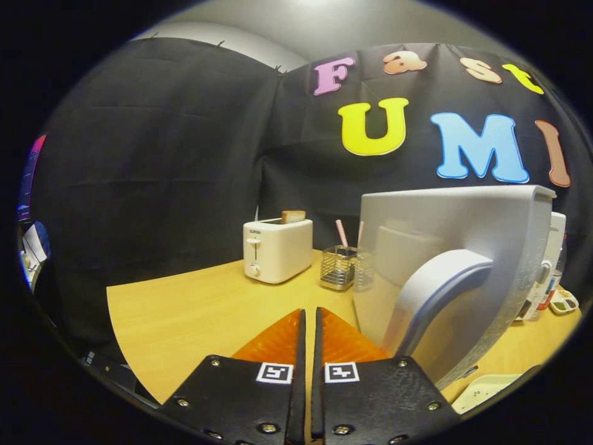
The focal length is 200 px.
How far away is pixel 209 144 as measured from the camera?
76.1 centimetres

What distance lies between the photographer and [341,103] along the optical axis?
2.415ft

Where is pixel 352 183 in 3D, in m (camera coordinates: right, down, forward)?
(0.207, -0.171, 0.726)

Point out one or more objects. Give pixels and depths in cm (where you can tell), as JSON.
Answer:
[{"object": "curved pale handle", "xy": [438, 287]}, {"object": "paint palette", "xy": [563, 301]}, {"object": "white toaster", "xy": [277, 250], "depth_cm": 46.6}, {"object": "wooden table", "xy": [185, 309], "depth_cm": 33.3}, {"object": "wire basket", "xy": [340, 267]}, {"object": "white microwave", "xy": [553, 247]}]

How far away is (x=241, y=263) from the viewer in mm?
630

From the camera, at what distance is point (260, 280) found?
491 mm

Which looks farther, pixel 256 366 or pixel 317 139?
pixel 317 139

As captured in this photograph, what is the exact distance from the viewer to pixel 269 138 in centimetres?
95.1

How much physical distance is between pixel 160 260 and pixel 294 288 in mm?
582

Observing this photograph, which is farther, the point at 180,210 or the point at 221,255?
the point at 221,255

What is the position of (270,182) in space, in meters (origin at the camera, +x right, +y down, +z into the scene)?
(-0.124, -0.218, 0.943)

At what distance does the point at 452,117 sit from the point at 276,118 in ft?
2.70

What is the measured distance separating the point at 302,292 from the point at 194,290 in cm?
26.5

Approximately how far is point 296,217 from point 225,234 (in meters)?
0.47

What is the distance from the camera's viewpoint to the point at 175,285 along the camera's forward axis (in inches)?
17.27

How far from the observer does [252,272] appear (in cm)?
48.8

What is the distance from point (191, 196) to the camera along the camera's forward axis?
74.4 centimetres
